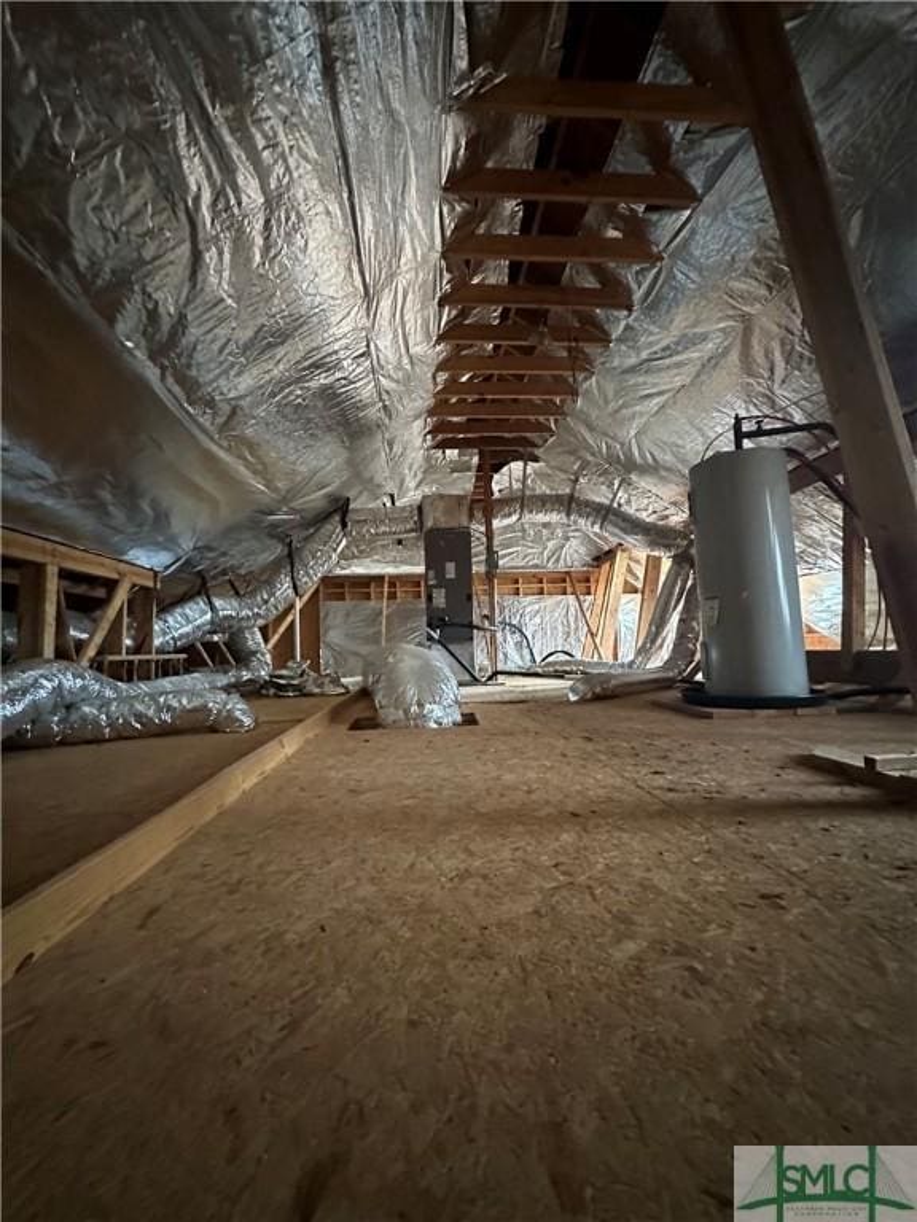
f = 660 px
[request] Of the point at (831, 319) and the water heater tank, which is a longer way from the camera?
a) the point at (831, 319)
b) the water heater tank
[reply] b
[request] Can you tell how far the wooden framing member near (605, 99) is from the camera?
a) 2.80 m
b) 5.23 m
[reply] a
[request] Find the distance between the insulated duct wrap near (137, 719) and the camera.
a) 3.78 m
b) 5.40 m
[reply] a
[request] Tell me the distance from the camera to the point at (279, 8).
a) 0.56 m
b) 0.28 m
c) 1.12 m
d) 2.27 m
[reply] d
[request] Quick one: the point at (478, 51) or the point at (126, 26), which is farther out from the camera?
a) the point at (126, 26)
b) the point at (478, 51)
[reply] b
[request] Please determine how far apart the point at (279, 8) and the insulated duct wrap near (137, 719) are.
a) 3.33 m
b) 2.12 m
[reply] a
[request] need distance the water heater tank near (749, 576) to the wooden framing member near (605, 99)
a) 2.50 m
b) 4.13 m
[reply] a
